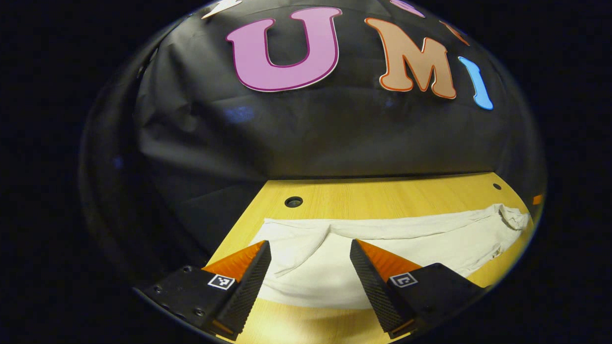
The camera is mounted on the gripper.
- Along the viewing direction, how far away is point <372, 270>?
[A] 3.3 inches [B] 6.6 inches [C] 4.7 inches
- A
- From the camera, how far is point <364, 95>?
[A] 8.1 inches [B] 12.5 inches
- B
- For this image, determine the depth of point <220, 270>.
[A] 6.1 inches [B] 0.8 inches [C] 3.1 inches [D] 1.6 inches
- C
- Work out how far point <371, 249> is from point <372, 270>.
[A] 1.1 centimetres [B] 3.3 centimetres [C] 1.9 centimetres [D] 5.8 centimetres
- B
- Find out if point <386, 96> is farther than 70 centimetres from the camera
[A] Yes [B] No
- B
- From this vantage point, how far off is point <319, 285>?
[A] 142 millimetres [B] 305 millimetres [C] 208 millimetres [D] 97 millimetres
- C
